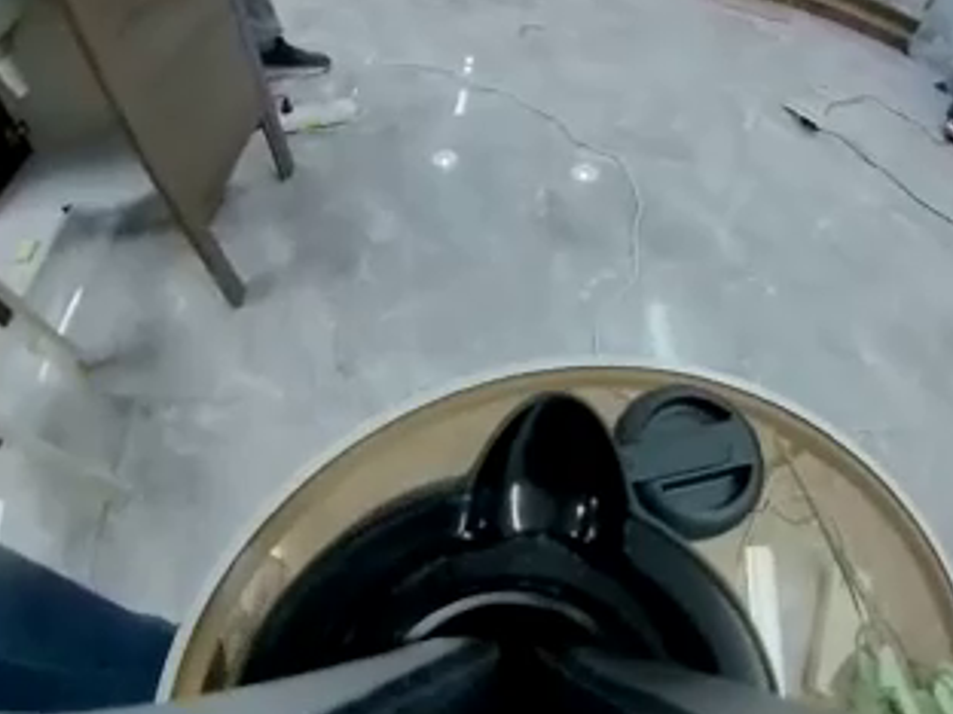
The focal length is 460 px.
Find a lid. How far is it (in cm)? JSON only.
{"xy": [688, 456], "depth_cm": 23.8}
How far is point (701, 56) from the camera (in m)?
1.494
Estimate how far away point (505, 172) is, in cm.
108.4
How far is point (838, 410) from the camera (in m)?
0.869
